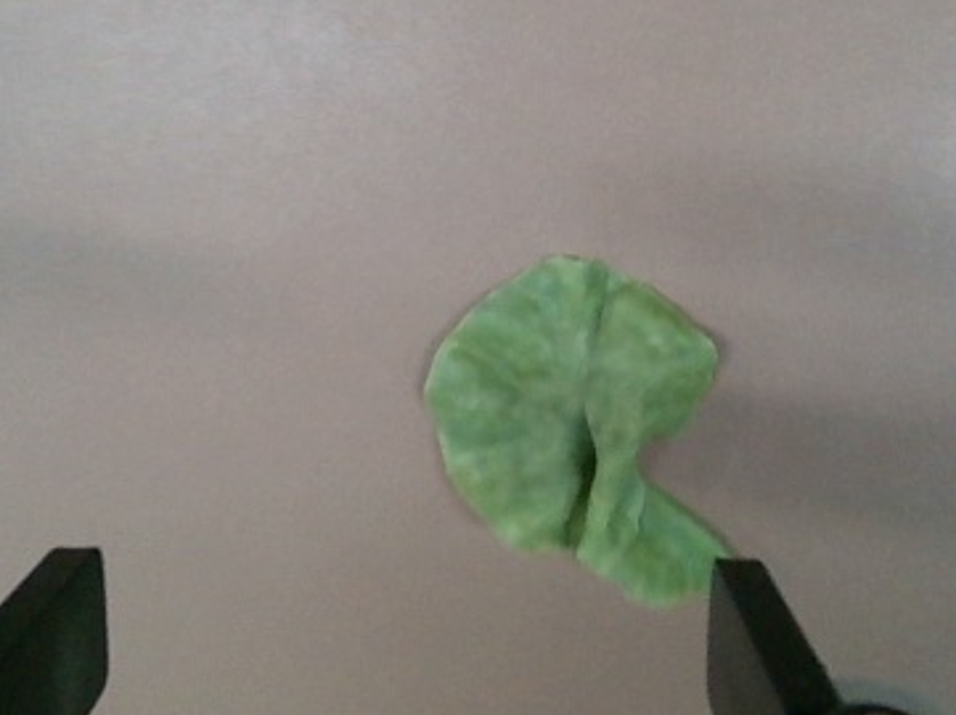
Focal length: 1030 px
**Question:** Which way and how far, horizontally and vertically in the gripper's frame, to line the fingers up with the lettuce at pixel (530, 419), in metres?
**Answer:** right by 0.031 m and down by 0.031 m

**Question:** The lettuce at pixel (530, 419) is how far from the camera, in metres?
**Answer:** 0.381 m

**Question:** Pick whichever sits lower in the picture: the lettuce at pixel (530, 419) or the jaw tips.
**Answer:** the jaw tips

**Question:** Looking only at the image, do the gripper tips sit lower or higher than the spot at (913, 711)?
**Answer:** higher

